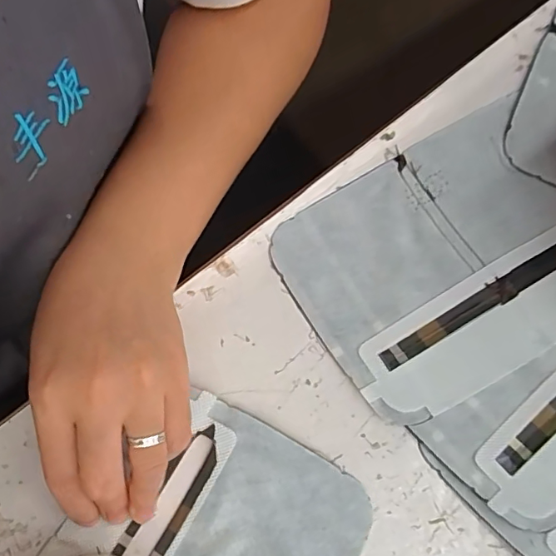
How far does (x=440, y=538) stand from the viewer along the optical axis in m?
0.238

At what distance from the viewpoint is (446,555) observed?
0.236 meters

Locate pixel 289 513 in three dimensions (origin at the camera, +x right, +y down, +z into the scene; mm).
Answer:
(6, 117, 231)

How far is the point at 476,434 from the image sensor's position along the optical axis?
0.840ft

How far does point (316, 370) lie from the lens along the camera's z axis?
0.860ft

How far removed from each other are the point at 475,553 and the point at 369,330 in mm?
122

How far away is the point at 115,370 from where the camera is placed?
0.194 metres

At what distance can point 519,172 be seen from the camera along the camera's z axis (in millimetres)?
318

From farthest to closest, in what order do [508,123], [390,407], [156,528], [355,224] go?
[508,123] > [355,224] > [390,407] > [156,528]

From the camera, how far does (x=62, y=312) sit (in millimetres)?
206

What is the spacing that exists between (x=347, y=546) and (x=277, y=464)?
0.052 meters

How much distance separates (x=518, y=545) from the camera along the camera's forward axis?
236 mm

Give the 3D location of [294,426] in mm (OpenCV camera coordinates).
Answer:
(8, 79, 250)

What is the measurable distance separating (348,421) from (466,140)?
0.178 meters

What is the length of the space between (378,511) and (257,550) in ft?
0.208

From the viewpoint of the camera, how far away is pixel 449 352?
27.1cm

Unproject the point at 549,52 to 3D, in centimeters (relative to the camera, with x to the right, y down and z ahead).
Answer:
(15.2, -12.1, 34.1)

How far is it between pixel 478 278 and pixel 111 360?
0.199m

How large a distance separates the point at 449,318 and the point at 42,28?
22.5cm

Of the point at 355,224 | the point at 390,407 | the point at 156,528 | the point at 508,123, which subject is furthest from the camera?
the point at 508,123

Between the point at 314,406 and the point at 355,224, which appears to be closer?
the point at 314,406

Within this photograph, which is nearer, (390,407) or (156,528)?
(156,528)

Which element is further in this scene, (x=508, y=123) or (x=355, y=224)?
(x=508, y=123)
